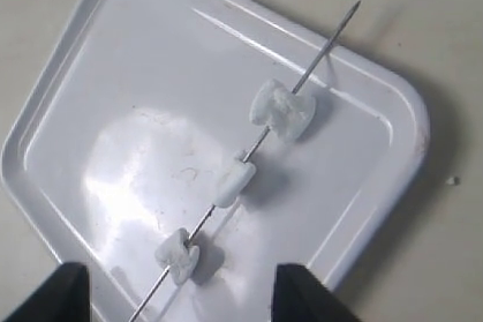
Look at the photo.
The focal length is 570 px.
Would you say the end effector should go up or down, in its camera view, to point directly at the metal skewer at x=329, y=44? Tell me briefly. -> Up, in the camera frame.
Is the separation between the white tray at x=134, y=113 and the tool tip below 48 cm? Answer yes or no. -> yes
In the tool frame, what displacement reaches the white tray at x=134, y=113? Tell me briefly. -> It's 2.8 cm left, 2.8 cm down and 23.7 cm forward.
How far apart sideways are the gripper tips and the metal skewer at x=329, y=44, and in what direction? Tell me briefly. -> Something like 7.0 cm right.
